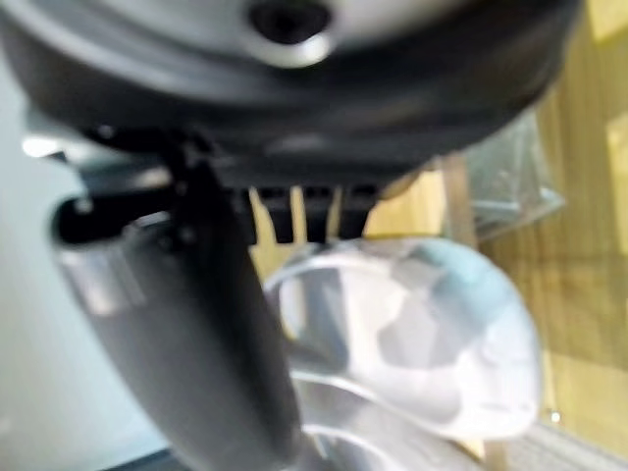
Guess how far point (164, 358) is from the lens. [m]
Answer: Estimated at 0.064 m.
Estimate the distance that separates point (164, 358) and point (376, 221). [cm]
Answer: My estimate is 12.2 cm.
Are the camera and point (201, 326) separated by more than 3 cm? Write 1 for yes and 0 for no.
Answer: 1
